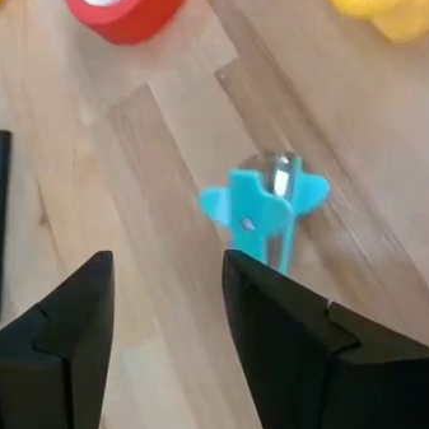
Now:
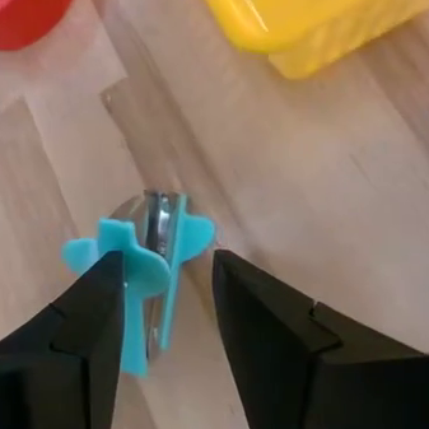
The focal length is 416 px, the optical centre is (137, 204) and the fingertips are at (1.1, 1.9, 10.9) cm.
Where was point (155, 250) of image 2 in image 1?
[277, 197]
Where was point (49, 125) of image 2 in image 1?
[169, 104]
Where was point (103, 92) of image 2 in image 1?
[217, 72]
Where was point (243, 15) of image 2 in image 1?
out of view
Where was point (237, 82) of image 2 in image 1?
[342, 47]
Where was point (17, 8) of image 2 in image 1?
[141, 8]
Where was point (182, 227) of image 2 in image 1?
[299, 184]
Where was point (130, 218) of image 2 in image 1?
[255, 168]
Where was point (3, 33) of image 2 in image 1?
[128, 30]
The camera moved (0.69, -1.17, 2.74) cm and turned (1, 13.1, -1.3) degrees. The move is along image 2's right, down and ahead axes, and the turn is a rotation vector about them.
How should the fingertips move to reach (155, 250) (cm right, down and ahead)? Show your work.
Match in image 1: (277, 197)
Lens distortion: small
Without the rotation = (277, 197) rotated by (-1, -13.1, 1.3) degrees = (177, 206)
Shift in y = 206 - 250 = -44 px
Pixels from centre = 206 - 204 = 2 px
Depth = (focal length × move down - pixels from centre × move ahead) / shift = (416 × (-1.17) - 2 × 2.74) / (-44) = (-486.72 - 5.48) / (-44) = -492.2 / (-44) = 11.2 cm
Right of the camera = (x - centre x) × depth / focal length = (155 - 137) × 11.2 / 416 = 0.5 cm
Down from the camera = (y - centre y) × depth / focal length = (250 - 204) × 11.2 / 416 = 1.2 cm
From the fingertips = (right, down, depth) - fingertips = (0.5, 1.2, 11.2) - (1.1, 1.9, 10.9) = (-0.6, -0.7, 0.3) cm
If I closed now, would that point be between the fingertips? yes
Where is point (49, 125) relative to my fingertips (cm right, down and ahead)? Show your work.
Match in image 1: (169, 104)
Lens distortion: small
Without the rotation = (169, 104) rotated by (-1, -13.1, 1.3) degrees = (76, 111)
Shift in x = 76 - 49 = 27 px
Pixels from centre = 76 - 137 = -61 px
Depth = (focal length × move right - pixels from centre × move ahead) / shift = (416 × 0.69 - (-61) × 2.74) / 27 = (287.04 - (-167.14)) / 27 = 454.18 / 27 = 16.8 cm
Right of the camera = (x - centre x) × depth / focal length = (49 - 137) × 16.8 / 416 = -3.6 cm
Down from the camera = (y - centre y) × depth / focal length = (125 - 204) × 16.8 / 416 = -3.2 cm
From the fingertips = (right, down, depth) - fingertips = (-3.6, -3.2, 16.8) - (1.1, 1.9, 10.9) = (-4.7, -5.1, 5.9) cm
If I closed now, would that point be between the fingertips? no
